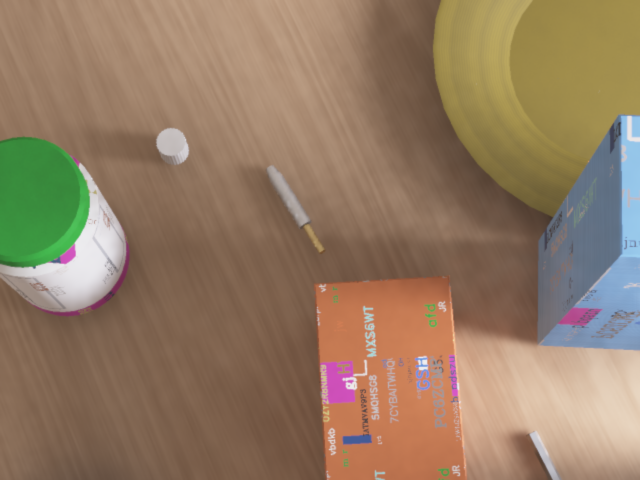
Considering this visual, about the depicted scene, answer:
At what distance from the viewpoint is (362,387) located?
0.582m

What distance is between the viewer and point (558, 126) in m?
0.688

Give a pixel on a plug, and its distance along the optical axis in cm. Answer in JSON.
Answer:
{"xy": [293, 205], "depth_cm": 67.4}

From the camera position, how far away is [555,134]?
2.255 feet

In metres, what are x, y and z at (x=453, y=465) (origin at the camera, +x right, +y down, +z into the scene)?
(0.061, 0.103, 0.572)

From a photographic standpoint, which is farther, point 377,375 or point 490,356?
point 490,356

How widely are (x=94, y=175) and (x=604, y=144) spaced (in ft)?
0.979

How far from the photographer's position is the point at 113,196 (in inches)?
26.95

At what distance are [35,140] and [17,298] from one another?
5.22 inches

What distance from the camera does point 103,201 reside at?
0.602 metres

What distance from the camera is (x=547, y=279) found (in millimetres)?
639

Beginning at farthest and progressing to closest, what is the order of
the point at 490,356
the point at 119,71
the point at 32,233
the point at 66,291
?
the point at 119,71 → the point at 490,356 → the point at 66,291 → the point at 32,233

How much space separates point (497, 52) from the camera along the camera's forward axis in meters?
0.697

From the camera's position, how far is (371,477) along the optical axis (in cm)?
57.1

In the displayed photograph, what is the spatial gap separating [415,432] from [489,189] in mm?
166

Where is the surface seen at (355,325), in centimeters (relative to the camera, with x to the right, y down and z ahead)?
(1.7, 4.0, 58.9)

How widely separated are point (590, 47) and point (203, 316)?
0.263 metres

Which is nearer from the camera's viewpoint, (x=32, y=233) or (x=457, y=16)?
(x=32, y=233)
